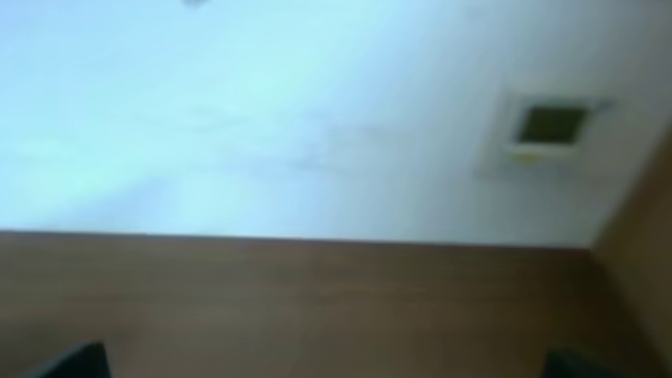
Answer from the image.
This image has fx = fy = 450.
[INFO] sensor-to-small squarish wall fixture at column 552, row 123 distance: 0.56 m
[INFO] the spot at column 218, row 36 z-depth: 0.46 m
[INFO] the spot at column 61, row 186 distance to camera: 0.56 m
